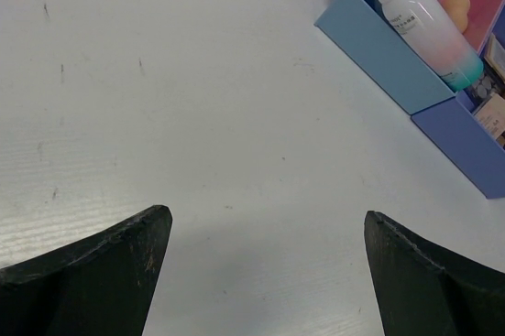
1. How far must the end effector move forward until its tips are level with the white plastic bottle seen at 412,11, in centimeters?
About 25.3 centimeters, forward only.
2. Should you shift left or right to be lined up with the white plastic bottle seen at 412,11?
Going by the photo, right.
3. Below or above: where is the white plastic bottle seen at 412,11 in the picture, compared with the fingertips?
In the picture, the white plastic bottle seen at 412,11 is above the fingertips.
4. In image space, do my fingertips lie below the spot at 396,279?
No.
